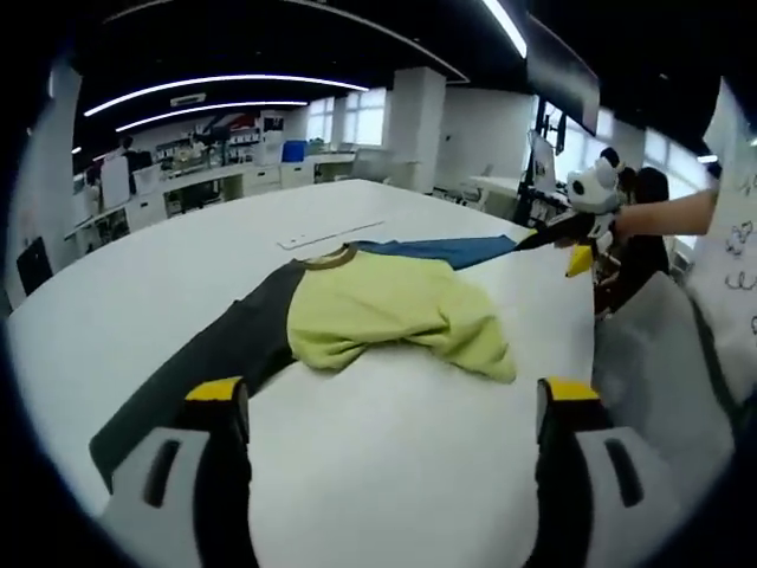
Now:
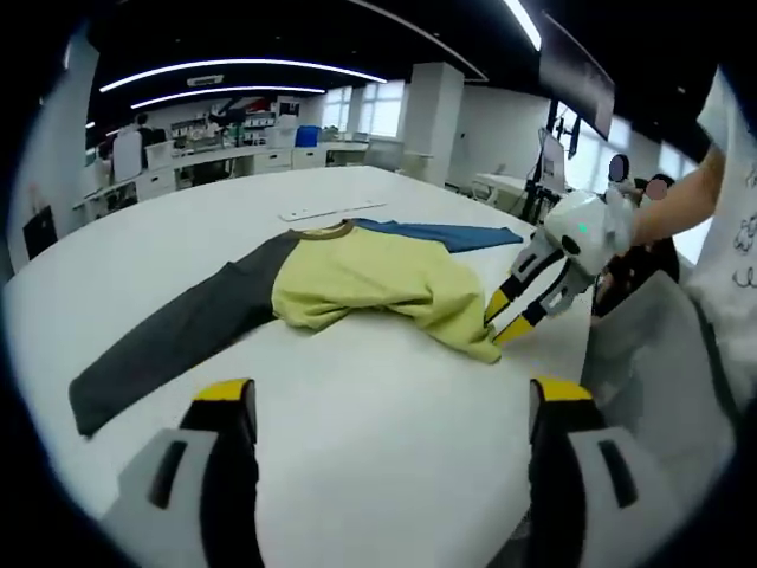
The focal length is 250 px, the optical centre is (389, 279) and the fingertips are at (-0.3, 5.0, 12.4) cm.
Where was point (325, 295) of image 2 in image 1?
[341, 331]
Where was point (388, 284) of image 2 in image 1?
[402, 314]
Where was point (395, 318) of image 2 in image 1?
[414, 350]
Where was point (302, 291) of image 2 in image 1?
[317, 329]
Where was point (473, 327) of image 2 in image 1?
[491, 348]
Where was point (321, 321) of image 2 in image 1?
[341, 360]
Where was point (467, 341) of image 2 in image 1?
[486, 362]
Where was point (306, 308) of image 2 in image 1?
[324, 347]
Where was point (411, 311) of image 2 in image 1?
[429, 341]
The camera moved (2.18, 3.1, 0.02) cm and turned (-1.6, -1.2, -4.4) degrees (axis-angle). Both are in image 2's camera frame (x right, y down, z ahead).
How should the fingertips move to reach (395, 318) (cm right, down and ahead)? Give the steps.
Match in image 1: (414, 350)
Lens distortion: small
Without the rotation = (414, 350) rotated by (1.6, 1.2, 4.4) degrees = (414, 345)
Shift in y = 345 - 318 = 27 px
Pixels from centre = 345 - 279 = 66 px
Depth = (focal length * move down - pixels from centre * move ahead) / shift = (250 * 3.1 - 66 * 0.02) / 27 = (775 - 1.32) / 27 = 773.68 / 27 = 28.7 cm
Right of the camera = (x - centre x) * depth / focal length = (395 - 389) * 28.7 / 250 = 0.7 cm
Down from the camera = (y - centre y) * depth / focal length = (318 - 279) * 28.7 / 250 = 4.5 cm
From the fingertips = (right, down, depth) - fingertips = (0.7, 4.5, 28.7) - (-0.3, 5.0, 12.4) = (1.0, -0.5, 16.3) cm
Would closing now pinch that exact spot? no
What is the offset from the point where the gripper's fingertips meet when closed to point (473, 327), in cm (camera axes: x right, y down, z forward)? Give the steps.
Match in image 1: (491, 348)
Lens distortion: too large to triangulate
Estimated depth: about 25.3 cm
Right of the camera: about 9.0 cm
Down from the camera: about 5.1 cm
From the fingertips = (right, down, depth) - fingertips = (9.0, 5.1, 25.3) - (-0.3, 5.0, 12.4) = (9.3, 0.1, 12.9) cm
Would closing now pinch that exact spot? no
